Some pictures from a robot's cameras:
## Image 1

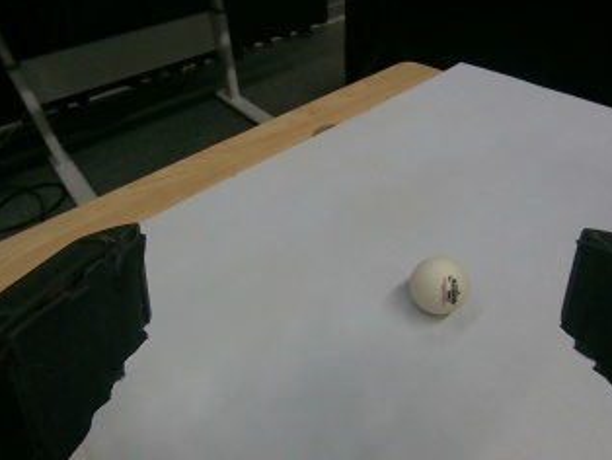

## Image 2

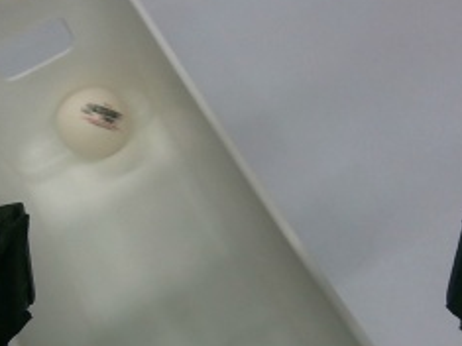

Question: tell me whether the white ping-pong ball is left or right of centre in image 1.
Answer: right

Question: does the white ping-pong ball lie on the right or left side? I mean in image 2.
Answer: left

